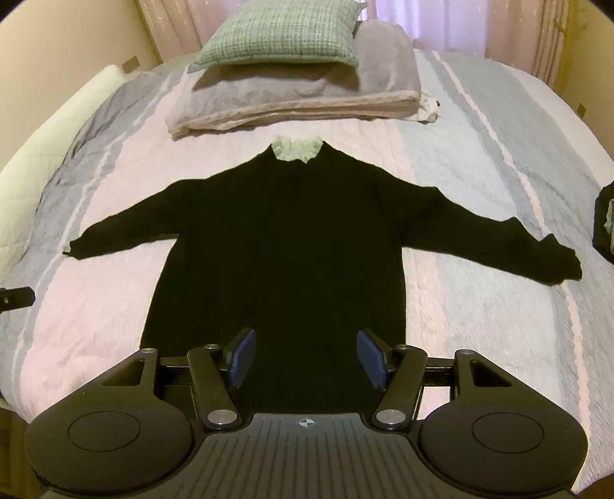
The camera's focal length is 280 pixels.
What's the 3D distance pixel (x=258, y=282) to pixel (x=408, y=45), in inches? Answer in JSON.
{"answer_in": 29.1}
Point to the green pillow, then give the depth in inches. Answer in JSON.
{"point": [282, 32], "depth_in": 21.7}
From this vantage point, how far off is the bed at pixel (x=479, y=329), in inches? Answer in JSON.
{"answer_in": 13.6}
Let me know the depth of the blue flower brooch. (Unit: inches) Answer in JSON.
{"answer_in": null}
